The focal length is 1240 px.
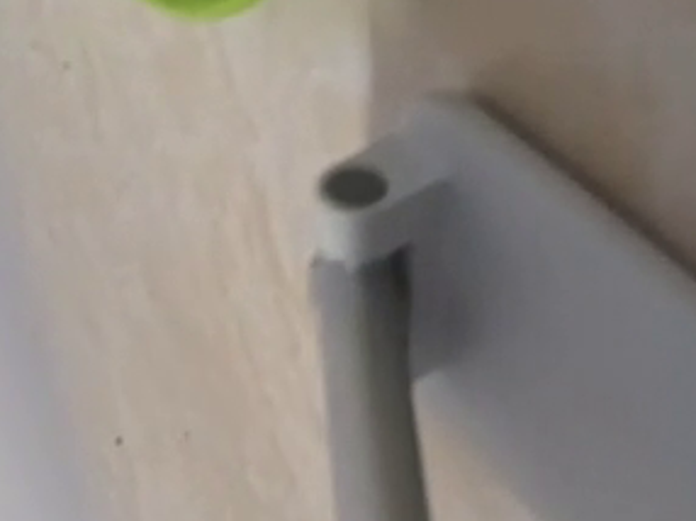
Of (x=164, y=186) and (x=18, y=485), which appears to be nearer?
(x=164, y=186)

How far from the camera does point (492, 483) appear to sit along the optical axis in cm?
22.9

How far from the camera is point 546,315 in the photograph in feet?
0.56

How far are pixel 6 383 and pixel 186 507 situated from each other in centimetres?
18.4

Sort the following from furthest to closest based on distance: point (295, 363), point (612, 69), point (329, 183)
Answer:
point (295, 363)
point (329, 183)
point (612, 69)

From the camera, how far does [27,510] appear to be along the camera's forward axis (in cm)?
66.2

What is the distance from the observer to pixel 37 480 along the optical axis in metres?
0.65

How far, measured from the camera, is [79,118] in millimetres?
363

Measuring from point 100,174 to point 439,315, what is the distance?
0.652ft

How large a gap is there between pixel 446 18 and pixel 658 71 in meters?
0.04

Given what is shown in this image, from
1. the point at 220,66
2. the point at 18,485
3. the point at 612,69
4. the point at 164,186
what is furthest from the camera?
the point at 18,485

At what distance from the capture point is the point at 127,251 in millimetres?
380

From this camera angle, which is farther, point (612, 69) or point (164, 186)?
point (164, 186)

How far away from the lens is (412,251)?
0.18 meters

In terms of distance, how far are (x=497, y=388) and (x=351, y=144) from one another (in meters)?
0.06

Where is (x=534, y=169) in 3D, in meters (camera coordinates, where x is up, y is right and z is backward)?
(0.012, 0.025, -0.163)

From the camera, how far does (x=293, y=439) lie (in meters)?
0.32

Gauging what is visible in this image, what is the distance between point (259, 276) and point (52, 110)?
5.18 inches

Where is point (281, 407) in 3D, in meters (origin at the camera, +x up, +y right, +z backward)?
(-0.037, -0.017, -0.315)

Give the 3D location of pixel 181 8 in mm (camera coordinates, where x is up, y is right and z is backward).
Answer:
(43, -29, -209)

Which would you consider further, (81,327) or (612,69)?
(81,327)

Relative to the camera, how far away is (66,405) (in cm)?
58.8
